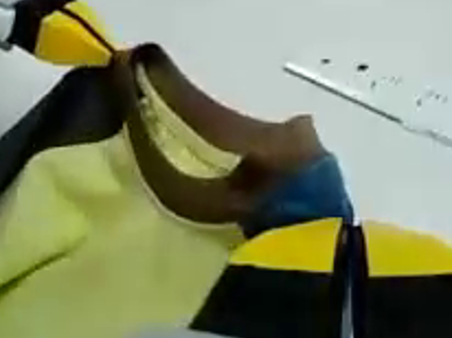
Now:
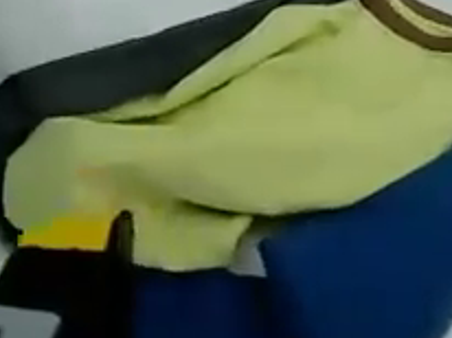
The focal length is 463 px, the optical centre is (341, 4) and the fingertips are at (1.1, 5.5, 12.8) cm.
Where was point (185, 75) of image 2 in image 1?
out of view
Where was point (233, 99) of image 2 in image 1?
[18, 317]
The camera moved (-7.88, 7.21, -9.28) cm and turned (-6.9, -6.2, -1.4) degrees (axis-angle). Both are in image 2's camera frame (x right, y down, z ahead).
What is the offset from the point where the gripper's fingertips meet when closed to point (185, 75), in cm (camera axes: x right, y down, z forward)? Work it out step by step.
Match in image 1: out of view, so can't triangulate
Depth ≈ 30.2 cm
Right of the camera ≈ -10.7 cm
Down from the camera ≈ 4.9 cm
From the fingertips = (right, down, depth) − fingertips = (-10.7, 4.9, 30.2) − (1.1, 5.5, 12.8) = (-11.8, -0.6, 17.4) cm
Between the fingers? no
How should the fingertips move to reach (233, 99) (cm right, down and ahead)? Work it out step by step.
Match in image 1: (18, 317)
Lens distortion: too large to triangulate
Depth ≈ 28.9 cm
Right of the camera ≈ -6.9 cm
Down from the camera ≈ 6.2 cm
From the fingertips = (right, down, depth) − fingertips = (-6.9, 6.2, 28.9) − (1.1, 5.5, 12.8) = (-8.0, 0.7, 16.1) cm
Between the fingers? no
